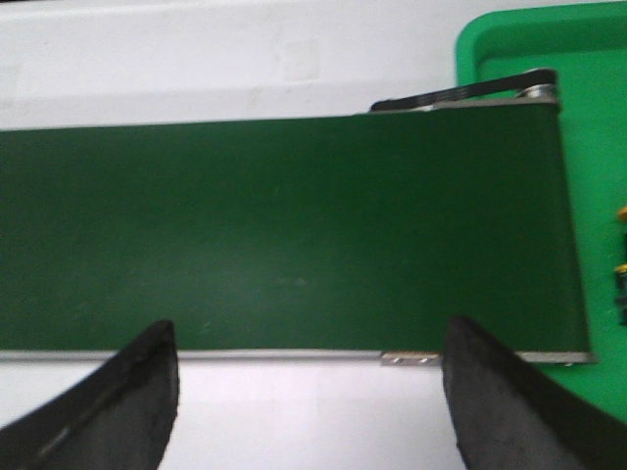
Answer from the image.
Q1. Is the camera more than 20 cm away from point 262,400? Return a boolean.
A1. true

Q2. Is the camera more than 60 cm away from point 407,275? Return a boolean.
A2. false

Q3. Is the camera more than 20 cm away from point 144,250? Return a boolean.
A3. true

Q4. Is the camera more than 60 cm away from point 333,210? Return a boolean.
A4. false

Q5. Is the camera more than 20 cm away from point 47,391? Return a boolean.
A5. true

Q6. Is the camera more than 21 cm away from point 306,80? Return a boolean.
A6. true

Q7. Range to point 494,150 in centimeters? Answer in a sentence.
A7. It's about 30.0 cm away.

